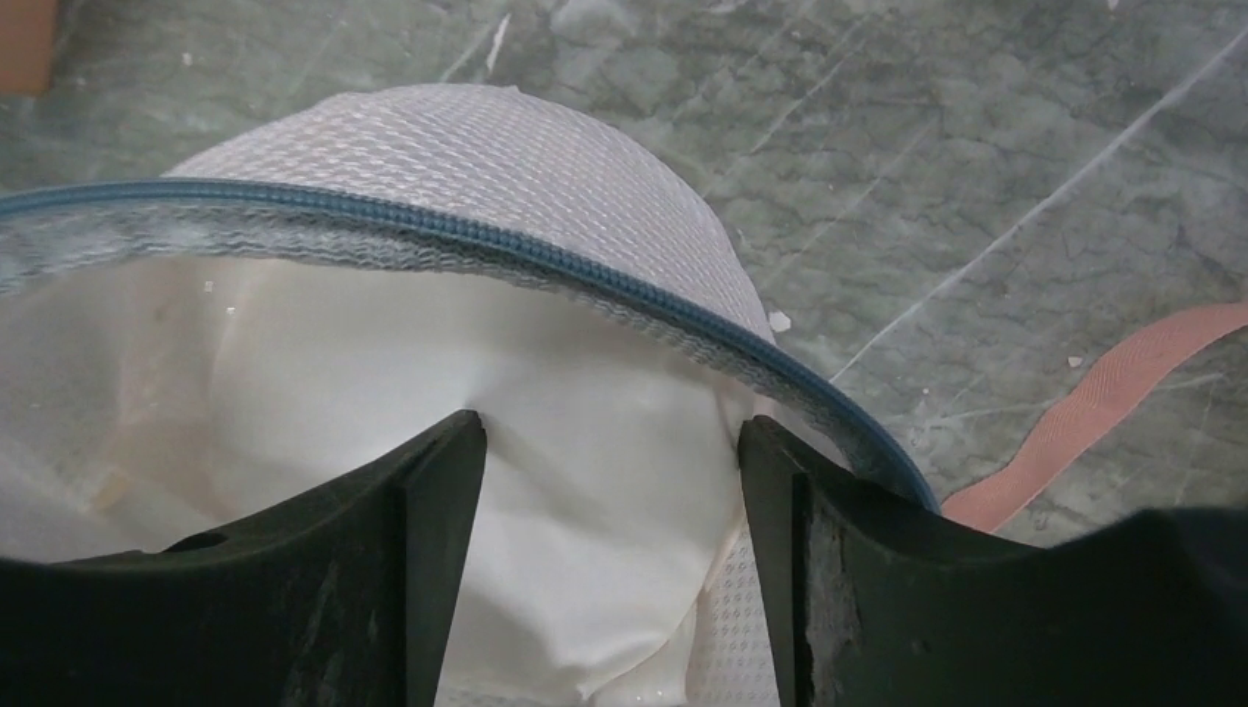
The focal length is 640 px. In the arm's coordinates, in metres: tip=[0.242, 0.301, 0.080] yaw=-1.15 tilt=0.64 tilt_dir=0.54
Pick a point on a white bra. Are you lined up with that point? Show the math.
White bra: at (589, 472)
Spot straight below the gripper: (615, 418)
Offset right in the picture ≈ -0.007 m
Offset up in the picture ≈ -0.015 m
Picture right, in the arm's axes = (cos(yaw), sin(yaw)) = (cos(-1.15), sin(-1.15)) = (0.408, -0.913)
Picture up, in the arm's axes = (-sin(yaw), cos(yaw)) = (0.913, 0.408)
Move = offset right × picture right + offset up × picture up = -0.007 × (0.408, -0.913) + (-0.015) × (0.913, 0.408) = (-0.017, 0.000) m
Goal = tip + move = (0.242, 0.301) + (-0.017, 0.000) = (0.225, 0.301) m
Length of the move = √((-0.017)² + 0.000²) = 0.017 m
Lined up (within 0.02 m)? 0.017 < 0.02, so yes
